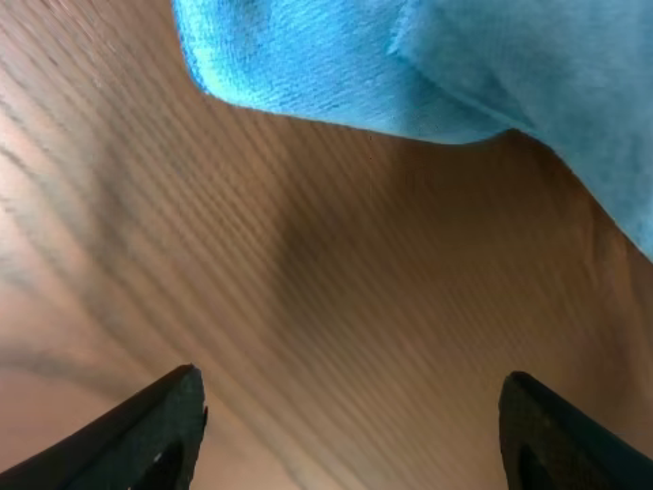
Query: sideways move needed to align with the cloth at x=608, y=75?
A: 9.6 cm to the left
B: 9.6 cm to the right
Result: B
Query: Advance the TCP 5 cm along its approach direction: would it remain short of the cloth?
A: Yes
B: No
Result: A
